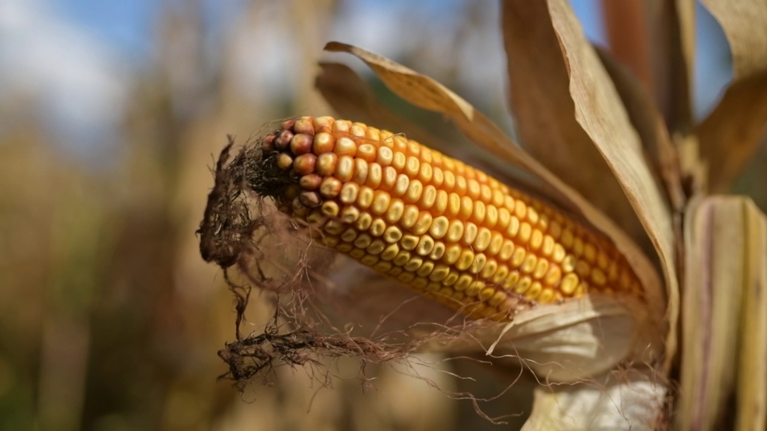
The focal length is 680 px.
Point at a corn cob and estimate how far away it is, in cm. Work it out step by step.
Position in the image: (432, 221)
Edge pixels: (263, 153), (638, 294)
Apparent size = √((638 - 263)² + (294 - 153)²) = 401 px
Real size ≈ 12.9 cm
Depth = focal length × real size / apparent size = 680 × 12.9 / 401 = 21.9 cm
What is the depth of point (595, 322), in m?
0.255
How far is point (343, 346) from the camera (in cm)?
22.9
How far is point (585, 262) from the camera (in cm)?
25.5
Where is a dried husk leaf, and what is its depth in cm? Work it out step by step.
Position in the image: (512, 155)
Edge pixels: (332, 42), (663, 295)
Apparent size = √((663 - 332)² + (295 - 42)²) = 417 px
Real size ≈ 15.8 cm
Depth = focal length × real size / apparent size = 680 × 15.8 / 417 = 25.8 cm
